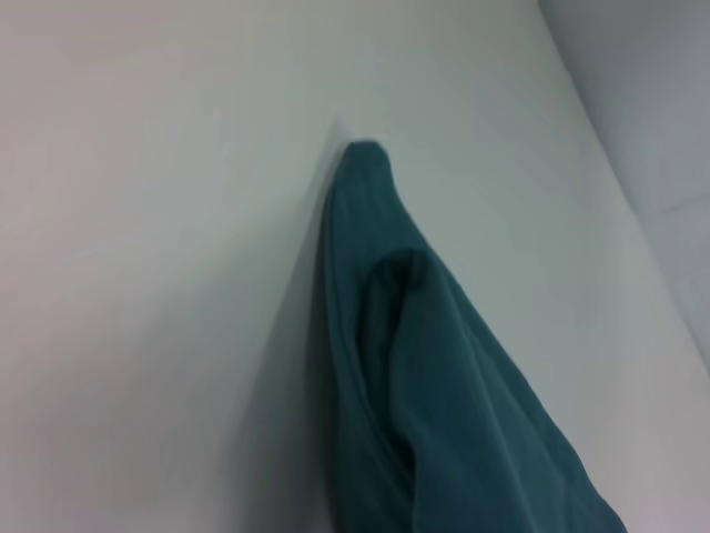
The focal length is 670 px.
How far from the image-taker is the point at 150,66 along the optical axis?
0.22 meters

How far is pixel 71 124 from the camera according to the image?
0.19m

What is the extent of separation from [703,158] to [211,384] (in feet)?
2.87

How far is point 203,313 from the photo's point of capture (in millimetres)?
208

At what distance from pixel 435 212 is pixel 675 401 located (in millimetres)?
546

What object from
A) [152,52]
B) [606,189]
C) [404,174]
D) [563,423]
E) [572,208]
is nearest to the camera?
[152,52]

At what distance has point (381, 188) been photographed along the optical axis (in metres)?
0.33

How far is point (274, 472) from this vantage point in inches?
8.35

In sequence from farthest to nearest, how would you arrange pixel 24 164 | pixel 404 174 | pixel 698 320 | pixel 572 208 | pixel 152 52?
1. pixel 698 320
2. pixel 572 208
3. pixel 404 174
4. pixel 152 52
5. pixel 24 164

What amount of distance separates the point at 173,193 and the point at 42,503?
0.326 ft

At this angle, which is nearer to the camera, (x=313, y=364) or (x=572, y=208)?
(x=313, y=364)

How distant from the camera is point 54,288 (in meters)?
0.17

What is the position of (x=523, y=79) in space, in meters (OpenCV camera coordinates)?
(0.170, -0.185, 0.658)

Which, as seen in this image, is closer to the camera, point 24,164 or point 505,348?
point 24,164

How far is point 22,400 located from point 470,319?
24.7 cm

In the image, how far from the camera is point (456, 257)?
38.7cm

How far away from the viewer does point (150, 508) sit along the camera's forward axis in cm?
17.1

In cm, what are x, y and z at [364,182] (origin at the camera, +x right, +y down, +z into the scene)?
(0.8, -4.1, 31.7)

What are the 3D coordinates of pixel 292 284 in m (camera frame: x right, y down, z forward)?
(-0.020, 0.005, 0.250)

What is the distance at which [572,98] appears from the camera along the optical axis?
85.1 centimetres

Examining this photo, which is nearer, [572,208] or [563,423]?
[563,423]

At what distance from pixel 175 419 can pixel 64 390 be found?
0.110 ft

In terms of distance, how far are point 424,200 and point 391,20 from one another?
124 millimetres
